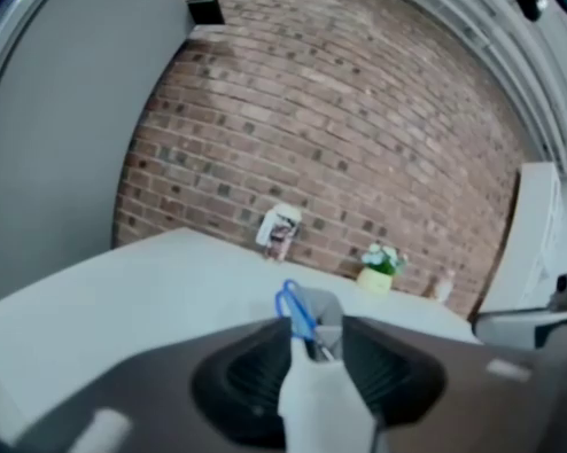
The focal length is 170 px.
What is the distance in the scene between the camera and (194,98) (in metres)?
0.53

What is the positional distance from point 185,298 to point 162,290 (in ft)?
0.14

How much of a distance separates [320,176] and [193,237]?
1.529 feet

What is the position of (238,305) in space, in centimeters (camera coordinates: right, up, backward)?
(-8.6, -14.3, -30.0)

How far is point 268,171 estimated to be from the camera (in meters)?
0.58

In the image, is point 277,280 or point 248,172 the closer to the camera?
point 277,280

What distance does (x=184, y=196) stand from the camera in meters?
0.59

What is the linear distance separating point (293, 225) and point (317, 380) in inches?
15.65

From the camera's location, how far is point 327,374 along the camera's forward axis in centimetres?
16.6

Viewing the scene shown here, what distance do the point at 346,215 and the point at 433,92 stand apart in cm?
76.2

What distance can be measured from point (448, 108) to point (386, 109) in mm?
405

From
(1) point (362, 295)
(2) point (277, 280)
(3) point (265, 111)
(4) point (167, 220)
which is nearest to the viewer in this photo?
(2) point (277, 280)

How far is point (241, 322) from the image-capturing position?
10.22 inches

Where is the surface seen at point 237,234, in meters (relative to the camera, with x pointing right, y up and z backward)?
(-0.164, -0.028, -0.611)

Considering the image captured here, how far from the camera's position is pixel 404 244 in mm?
620

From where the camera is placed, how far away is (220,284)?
0.35 meters

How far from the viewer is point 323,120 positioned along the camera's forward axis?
1.798 feet

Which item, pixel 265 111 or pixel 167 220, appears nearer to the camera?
pixel 265 111

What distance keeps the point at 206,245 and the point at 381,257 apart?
556 mm

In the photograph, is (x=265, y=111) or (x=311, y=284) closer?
(x=311, y=284)

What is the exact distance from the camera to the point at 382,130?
548mm

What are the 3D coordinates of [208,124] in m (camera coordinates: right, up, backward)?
(-0.272, 0.354, -0.551)

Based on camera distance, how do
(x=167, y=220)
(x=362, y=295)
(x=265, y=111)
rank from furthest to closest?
(x=167, y=220) → (x=265, y=111) → (x=362, y=295)
